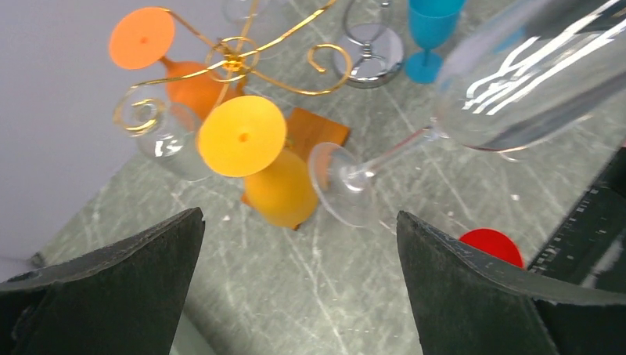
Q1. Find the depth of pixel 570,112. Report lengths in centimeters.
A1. 15.4 cm or so.

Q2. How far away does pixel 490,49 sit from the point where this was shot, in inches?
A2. The depth is 6.3 in.

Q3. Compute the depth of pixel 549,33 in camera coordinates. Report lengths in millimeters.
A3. Estimated at 148 mm.

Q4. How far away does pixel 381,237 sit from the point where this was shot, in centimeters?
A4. Looks like 57.2 cm.

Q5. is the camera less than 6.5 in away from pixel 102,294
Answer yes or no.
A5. yes

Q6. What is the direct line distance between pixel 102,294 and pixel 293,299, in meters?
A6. They're about 0.519 m apart.

